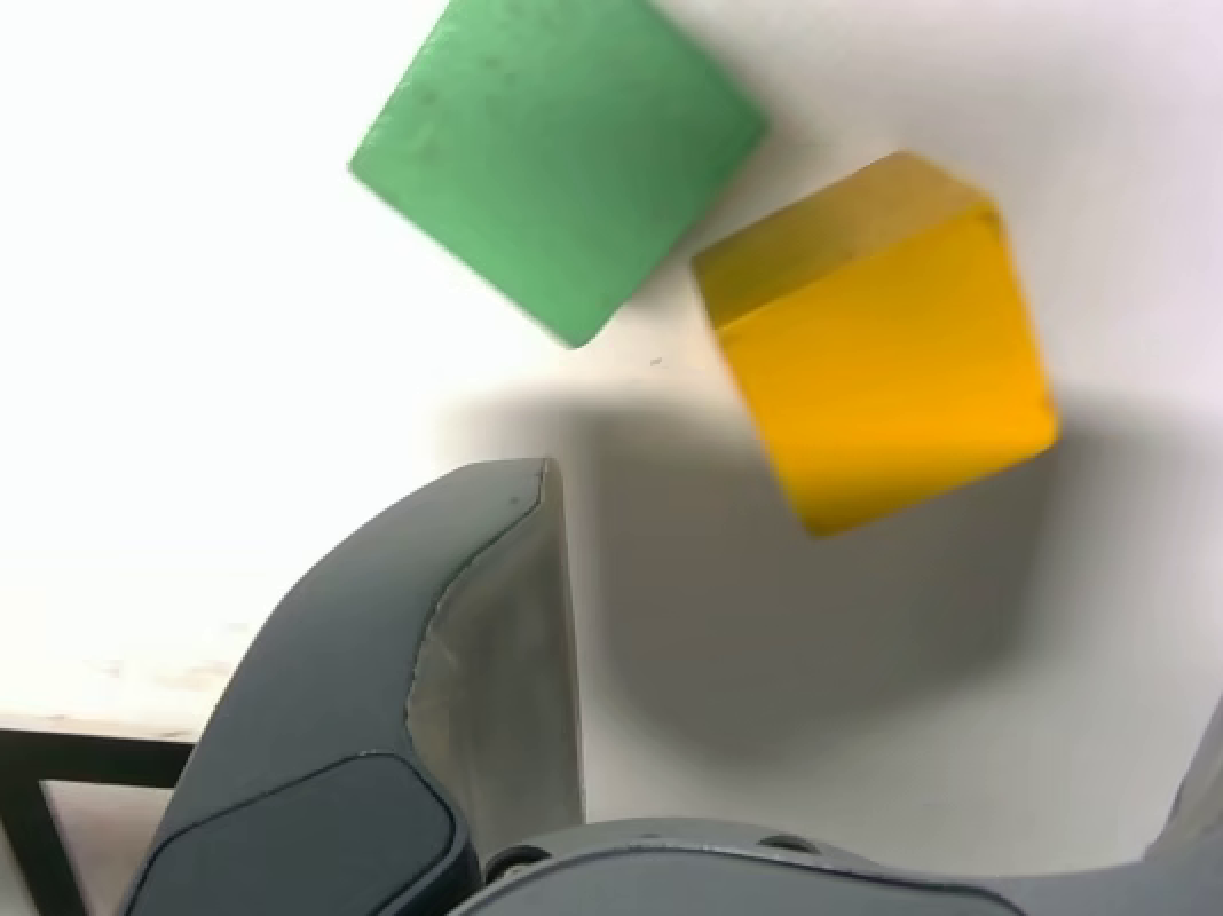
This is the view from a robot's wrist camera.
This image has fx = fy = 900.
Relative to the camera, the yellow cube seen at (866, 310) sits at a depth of 12.2 cm.
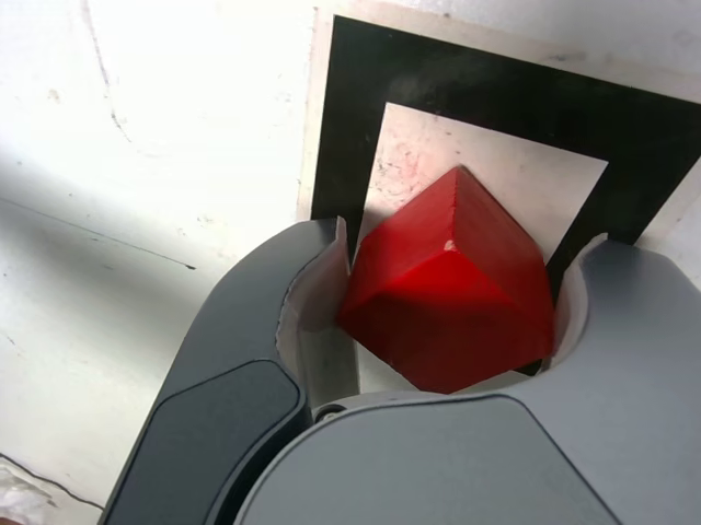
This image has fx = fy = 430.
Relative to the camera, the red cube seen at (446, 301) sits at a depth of 10.1 cm.
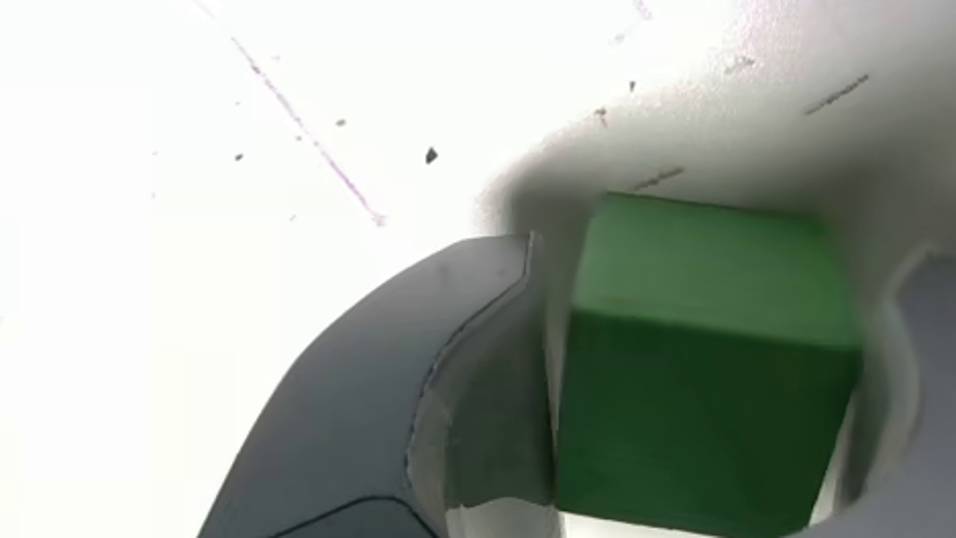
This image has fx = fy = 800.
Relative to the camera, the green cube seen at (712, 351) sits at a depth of 10.6 cm.
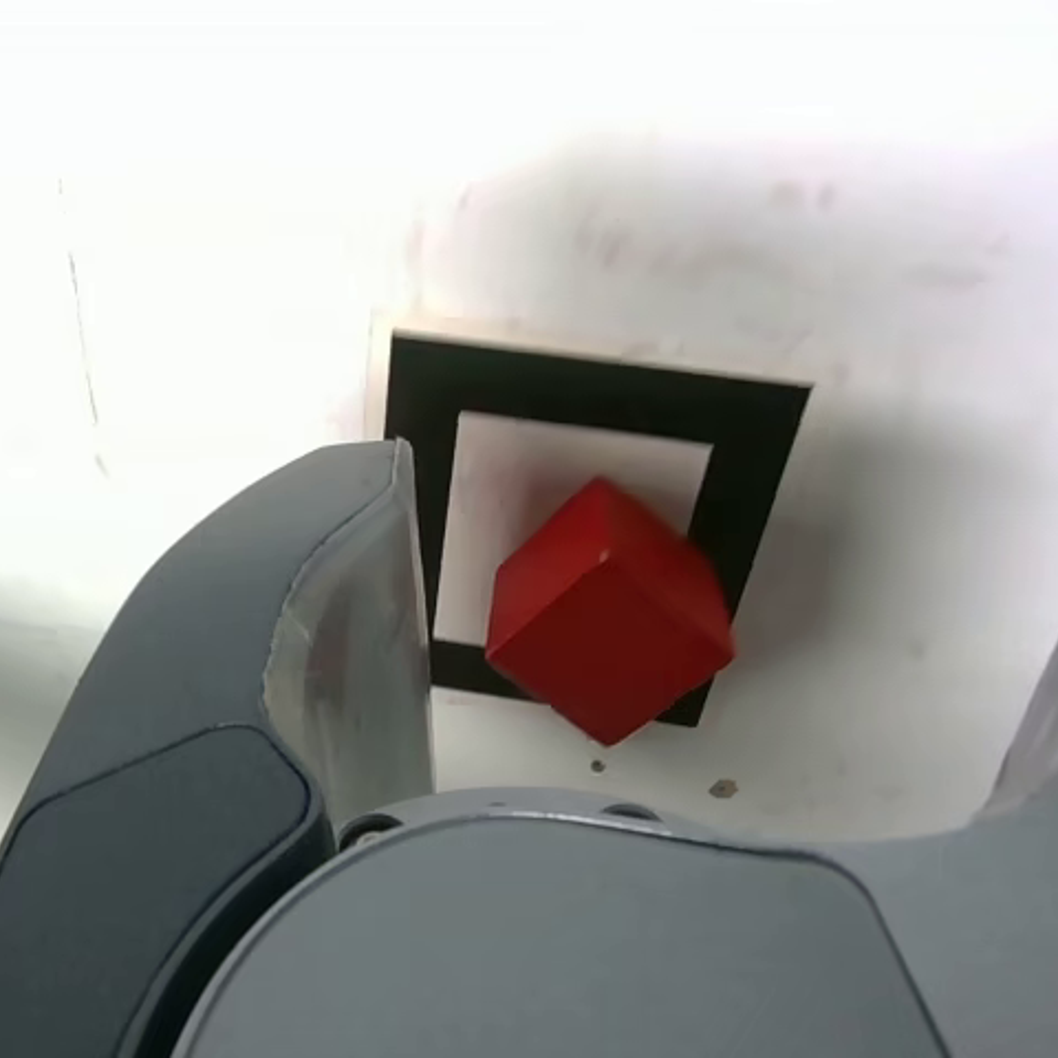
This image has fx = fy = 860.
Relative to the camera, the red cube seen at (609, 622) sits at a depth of 18.8 cm.
